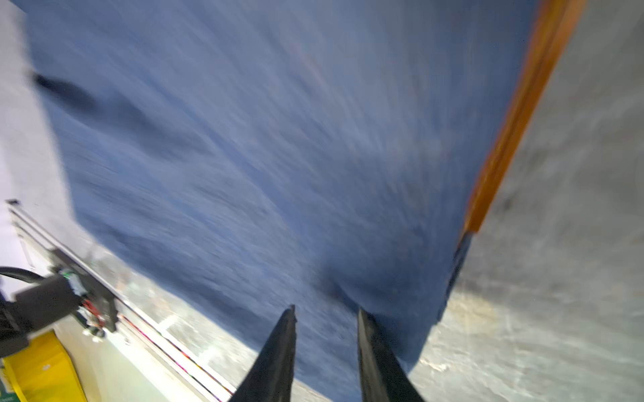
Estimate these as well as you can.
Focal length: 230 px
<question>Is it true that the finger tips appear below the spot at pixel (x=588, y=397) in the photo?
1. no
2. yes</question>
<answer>1</answer>
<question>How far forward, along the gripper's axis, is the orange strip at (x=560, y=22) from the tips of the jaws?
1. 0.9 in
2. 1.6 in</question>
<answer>1</answer>
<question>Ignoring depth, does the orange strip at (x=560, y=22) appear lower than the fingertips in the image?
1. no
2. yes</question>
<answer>1</answer>
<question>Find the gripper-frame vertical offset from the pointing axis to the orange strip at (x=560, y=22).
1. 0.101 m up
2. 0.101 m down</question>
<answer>1</answer>
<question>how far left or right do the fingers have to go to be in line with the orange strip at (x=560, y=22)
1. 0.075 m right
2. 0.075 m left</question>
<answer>1</answer>
